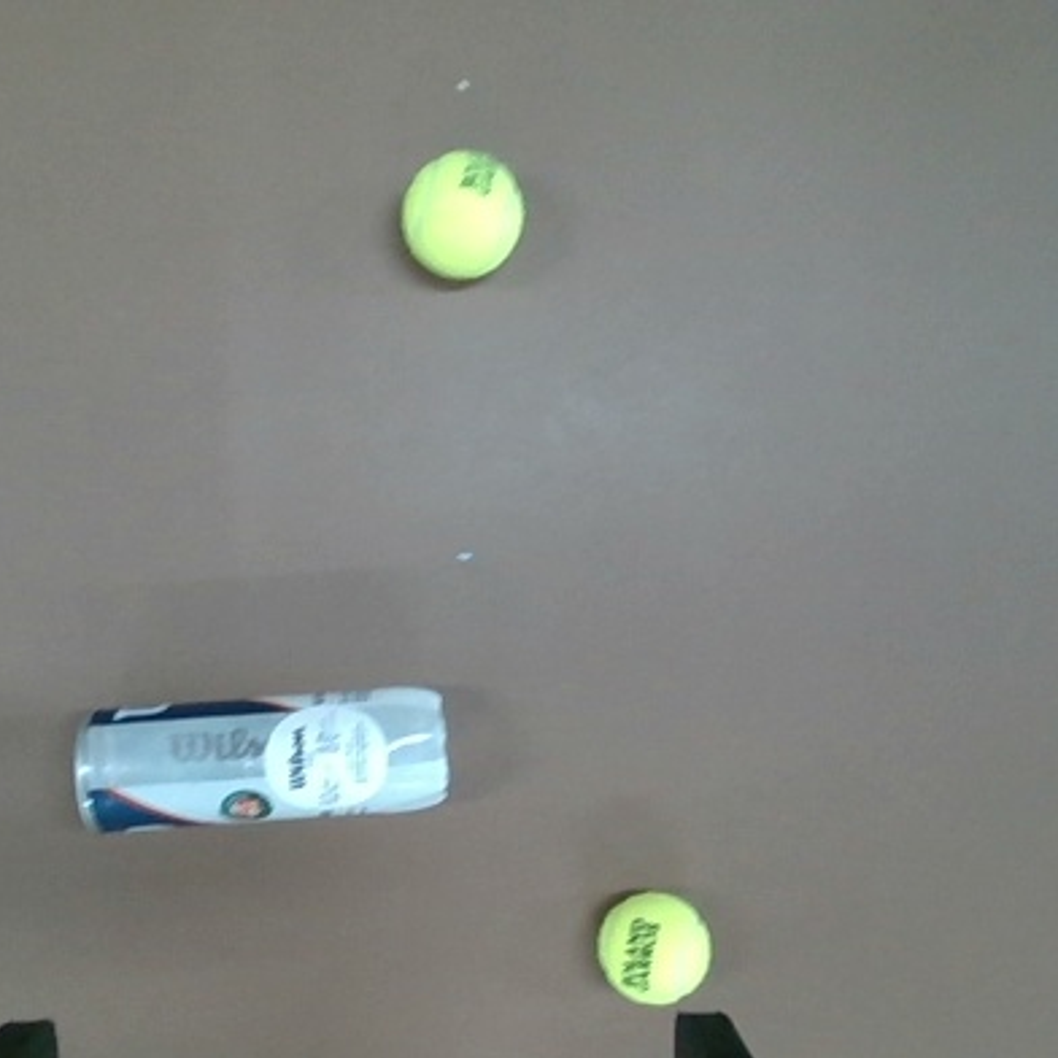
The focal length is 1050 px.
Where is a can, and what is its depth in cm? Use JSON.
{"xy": [273, 757], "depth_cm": 60.2}
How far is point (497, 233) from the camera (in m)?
0.59
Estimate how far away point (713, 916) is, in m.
0.70
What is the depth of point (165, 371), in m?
0.64
